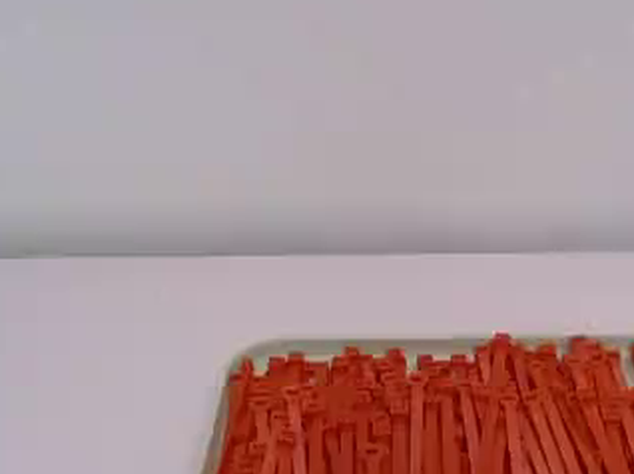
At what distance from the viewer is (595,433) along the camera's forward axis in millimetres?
352

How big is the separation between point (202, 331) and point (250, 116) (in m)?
0.162

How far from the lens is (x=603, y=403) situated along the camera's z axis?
1.233 feet

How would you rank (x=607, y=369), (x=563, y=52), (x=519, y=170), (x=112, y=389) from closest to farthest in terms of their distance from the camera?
(x=607, y=369) → (x=112, y=389) → (x=563, y=52) → (x=519, y=170)

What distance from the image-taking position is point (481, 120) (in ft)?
1.806

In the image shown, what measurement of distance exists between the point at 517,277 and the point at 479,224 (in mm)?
67

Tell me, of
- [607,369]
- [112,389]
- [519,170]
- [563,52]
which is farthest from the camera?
[519,170]

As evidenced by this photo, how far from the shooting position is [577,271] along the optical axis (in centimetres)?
53.2

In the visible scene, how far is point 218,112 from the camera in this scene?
1.837ft

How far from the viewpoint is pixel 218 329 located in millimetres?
485

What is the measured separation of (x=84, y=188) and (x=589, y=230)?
1.224 feet

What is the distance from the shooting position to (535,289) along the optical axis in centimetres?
51.4

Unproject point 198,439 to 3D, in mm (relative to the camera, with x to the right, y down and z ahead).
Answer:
(-59, 102, 391)

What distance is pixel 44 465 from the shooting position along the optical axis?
1.248 ft

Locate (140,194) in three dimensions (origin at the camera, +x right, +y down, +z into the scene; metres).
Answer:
(-0.126, -0.029, 0.589)

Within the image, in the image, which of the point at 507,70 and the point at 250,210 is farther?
the point at 250,210

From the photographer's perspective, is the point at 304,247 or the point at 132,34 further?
the point at 304,247

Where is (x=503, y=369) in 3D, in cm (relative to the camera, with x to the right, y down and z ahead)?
(10.1, 7.2, 41.1)

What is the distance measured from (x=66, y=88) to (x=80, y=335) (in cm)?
17.6

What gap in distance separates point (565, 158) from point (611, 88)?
57mm

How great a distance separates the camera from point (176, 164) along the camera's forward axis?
577 millimetres

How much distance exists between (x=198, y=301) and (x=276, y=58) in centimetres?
17.0

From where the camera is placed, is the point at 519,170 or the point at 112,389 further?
the point at 519,170
